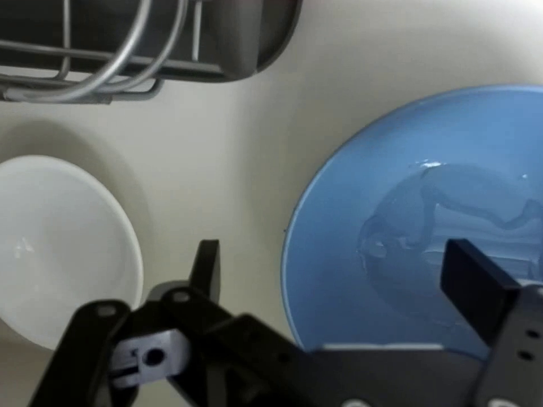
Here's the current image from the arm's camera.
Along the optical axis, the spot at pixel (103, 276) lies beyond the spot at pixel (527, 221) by 2.2 inches.
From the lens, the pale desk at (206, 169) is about 10.3 inches away.
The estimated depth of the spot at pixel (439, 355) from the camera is 3.7 inches.
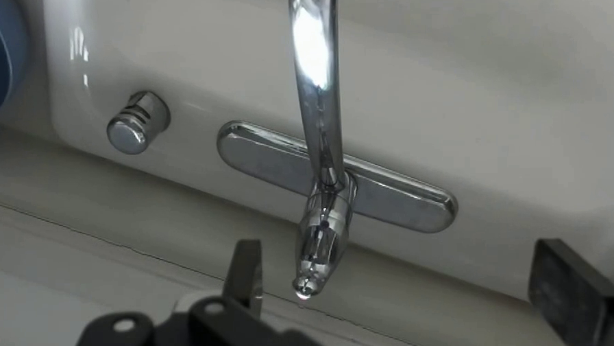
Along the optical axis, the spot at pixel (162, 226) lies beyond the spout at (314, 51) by 8.8 inches.
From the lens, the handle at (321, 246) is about 16.5 inches away.
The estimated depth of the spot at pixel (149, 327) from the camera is 4.1 inches.
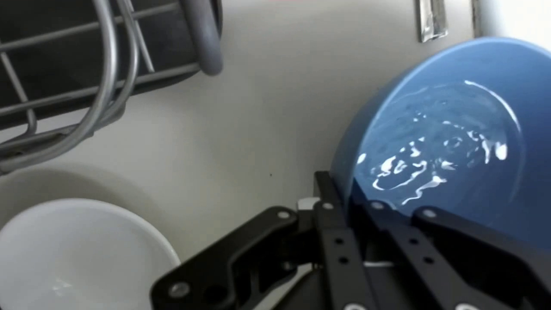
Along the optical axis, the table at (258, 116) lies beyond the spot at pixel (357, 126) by 3.4 inches.
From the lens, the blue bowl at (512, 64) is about 6.0 inches away.
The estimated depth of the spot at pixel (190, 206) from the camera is 9.9 inches.
